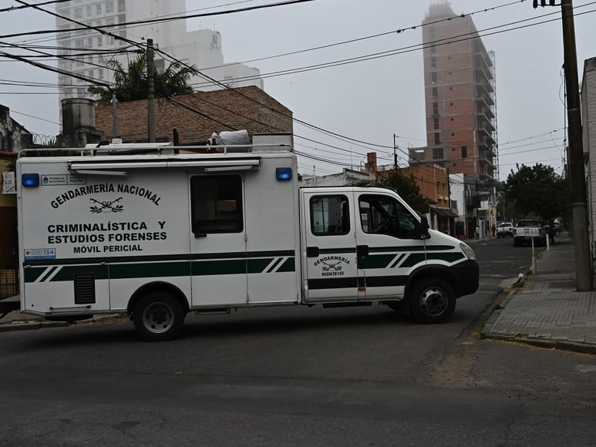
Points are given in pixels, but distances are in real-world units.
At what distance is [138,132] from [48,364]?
2996cm

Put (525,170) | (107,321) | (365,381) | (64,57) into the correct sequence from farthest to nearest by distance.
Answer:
(525,170) > (64,57) > (107,321) > (365,381)

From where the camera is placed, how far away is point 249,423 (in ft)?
18.2

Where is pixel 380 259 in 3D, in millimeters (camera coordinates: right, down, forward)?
(1376, 598, 10304)

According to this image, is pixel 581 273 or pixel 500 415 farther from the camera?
pixel 581 273

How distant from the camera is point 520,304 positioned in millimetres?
12169

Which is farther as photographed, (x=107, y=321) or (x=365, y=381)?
(x=107, y=321)

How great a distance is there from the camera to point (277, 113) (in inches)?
1443

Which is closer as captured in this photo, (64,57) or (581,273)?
(581,273)

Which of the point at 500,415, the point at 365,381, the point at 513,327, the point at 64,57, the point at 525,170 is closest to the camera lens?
the point at 500,415

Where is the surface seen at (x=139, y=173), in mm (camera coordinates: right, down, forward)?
(-2511, -798, 9767)

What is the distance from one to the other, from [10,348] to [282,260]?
4611mm

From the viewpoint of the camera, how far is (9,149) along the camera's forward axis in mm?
24413

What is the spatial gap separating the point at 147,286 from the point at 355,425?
5.27 meters

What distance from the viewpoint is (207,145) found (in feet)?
33.8

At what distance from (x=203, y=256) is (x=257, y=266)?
879 mm

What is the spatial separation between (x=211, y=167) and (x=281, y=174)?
1107 millimetres

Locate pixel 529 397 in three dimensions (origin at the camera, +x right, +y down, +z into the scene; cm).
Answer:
(230, 173, 615)

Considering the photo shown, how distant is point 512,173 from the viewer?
1734 inches

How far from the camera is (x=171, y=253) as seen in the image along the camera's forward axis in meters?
9.74

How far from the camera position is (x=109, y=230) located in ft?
31.8

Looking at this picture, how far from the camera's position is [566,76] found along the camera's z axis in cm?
1318

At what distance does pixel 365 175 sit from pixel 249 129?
13187 mm
